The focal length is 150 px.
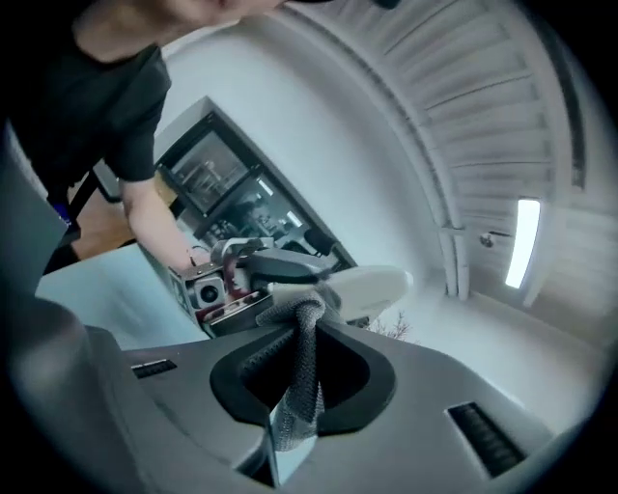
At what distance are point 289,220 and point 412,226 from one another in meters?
1.999

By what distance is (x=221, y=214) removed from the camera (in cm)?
161.0

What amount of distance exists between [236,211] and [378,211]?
1861 mm

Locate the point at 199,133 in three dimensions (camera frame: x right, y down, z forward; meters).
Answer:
(-1.339, -1.411, 1.262)

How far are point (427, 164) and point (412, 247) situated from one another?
56.42 inches

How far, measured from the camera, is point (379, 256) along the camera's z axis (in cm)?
205.9

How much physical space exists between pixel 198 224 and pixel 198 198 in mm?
323

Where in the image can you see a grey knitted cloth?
(304, 375)

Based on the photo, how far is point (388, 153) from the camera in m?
1.712

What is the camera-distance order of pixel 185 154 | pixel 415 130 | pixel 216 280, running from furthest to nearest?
pixel 185 154 → pixel 415 130 → pixel 216 280

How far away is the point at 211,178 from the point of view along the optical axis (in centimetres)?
148.5

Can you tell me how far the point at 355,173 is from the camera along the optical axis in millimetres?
1672

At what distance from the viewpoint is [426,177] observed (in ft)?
4.360

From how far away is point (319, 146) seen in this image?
4.894ft

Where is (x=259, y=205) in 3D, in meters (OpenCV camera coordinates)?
(-0.607, -0.522, 1.712)

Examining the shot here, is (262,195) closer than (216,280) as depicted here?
No

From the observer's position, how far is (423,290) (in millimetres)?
2562

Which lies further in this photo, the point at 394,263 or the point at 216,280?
the point at 394,263
